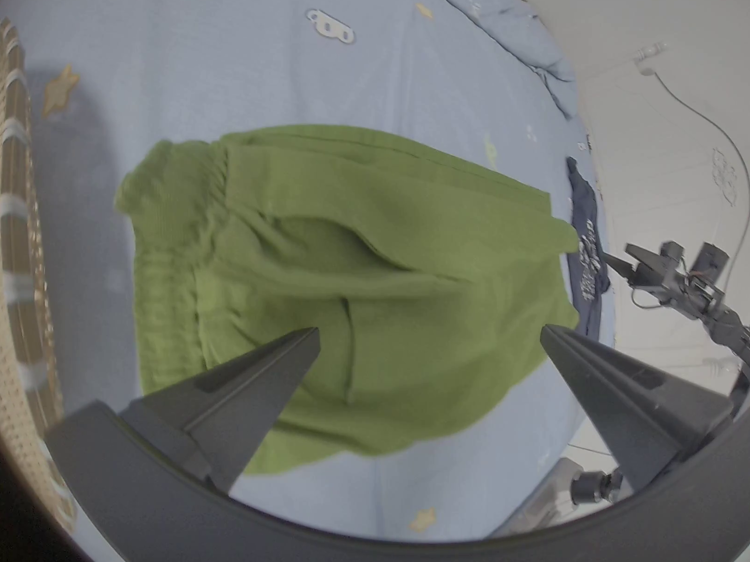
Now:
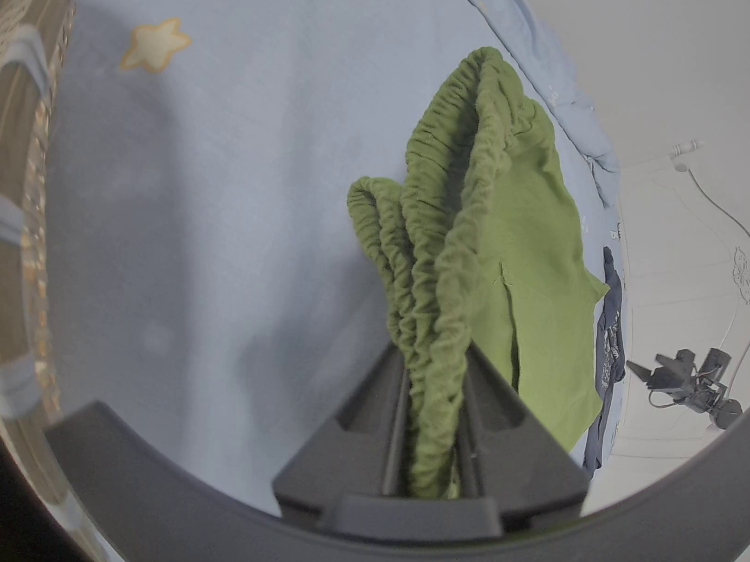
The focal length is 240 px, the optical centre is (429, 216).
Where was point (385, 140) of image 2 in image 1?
[228, 87]
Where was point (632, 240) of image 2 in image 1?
[604, 150]
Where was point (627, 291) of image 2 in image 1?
[604, 201]
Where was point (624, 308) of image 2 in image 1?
[603, 218]
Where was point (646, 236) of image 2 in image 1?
[618, 144]
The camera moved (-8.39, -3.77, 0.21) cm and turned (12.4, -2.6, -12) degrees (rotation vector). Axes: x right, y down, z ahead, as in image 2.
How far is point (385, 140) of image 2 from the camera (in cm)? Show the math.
Match in image 1: (228, 87)
Lens distortion: too large to triangulate
Estimated depth ≈ 14.1 cm
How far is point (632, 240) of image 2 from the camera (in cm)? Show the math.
Match in image 1: (604, 150)
Lens distortion: too large to triangulate
Estimated depth ≈ 90.5 cm
